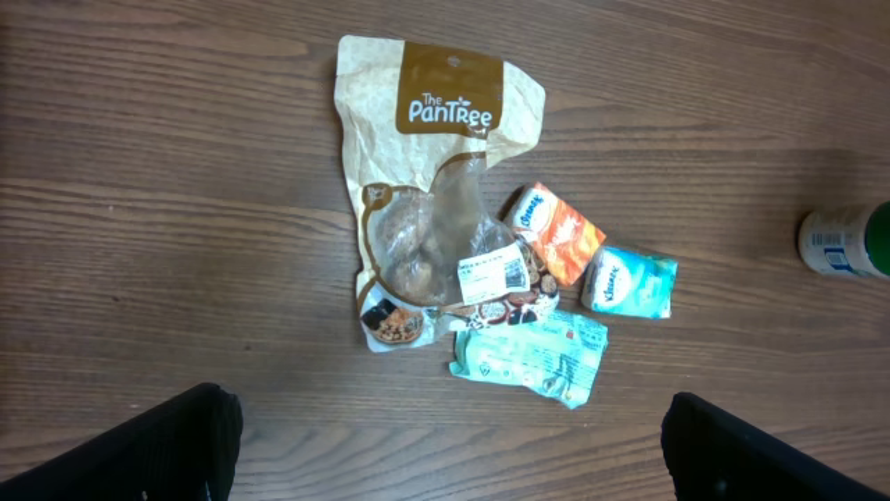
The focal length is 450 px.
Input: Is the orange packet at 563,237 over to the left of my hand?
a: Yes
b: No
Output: b
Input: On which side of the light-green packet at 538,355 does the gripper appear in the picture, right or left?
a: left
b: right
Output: a
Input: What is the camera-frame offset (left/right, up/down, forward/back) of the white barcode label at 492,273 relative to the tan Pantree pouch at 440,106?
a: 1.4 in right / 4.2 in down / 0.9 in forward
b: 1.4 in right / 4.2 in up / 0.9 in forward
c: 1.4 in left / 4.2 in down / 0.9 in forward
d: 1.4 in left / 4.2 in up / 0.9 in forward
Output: a
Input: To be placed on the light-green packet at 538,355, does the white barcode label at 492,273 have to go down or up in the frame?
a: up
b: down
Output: b
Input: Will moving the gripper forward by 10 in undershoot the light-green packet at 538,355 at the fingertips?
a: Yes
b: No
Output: b
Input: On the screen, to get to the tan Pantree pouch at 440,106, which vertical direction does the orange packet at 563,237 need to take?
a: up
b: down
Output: a
